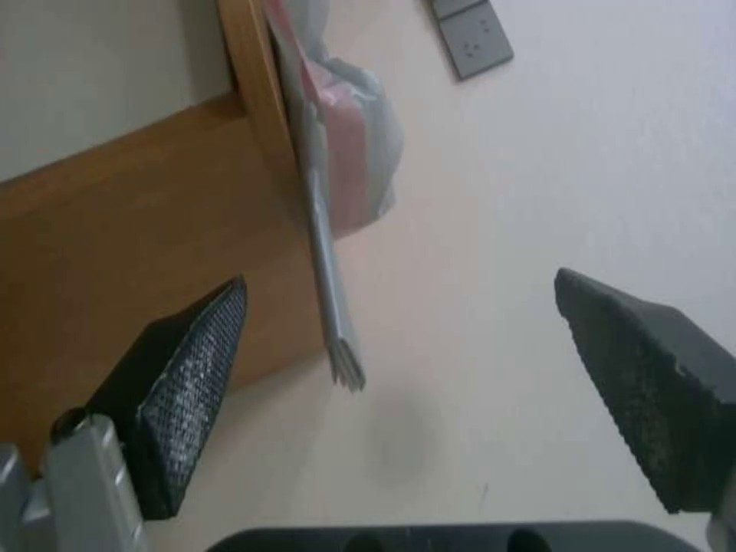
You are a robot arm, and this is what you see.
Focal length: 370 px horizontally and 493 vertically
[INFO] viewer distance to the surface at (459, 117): 0.54 m
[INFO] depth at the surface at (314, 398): 0.47 m
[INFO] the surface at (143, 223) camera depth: 0.19 m
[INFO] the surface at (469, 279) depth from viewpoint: 0.48 m
